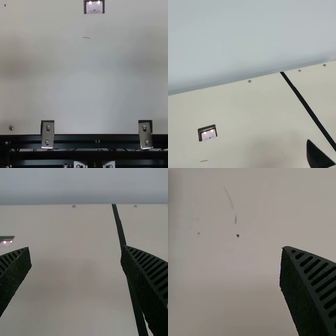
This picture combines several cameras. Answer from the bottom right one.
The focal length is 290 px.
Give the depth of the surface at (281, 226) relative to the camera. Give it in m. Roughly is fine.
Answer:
0.45 m
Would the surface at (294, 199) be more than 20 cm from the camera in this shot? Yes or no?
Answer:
yes
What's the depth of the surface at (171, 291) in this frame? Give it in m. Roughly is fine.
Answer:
0.35 m
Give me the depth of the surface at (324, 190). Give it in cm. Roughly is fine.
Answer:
53 cm
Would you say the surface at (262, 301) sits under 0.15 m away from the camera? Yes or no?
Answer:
no
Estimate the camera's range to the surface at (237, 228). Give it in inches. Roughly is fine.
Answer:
17 in
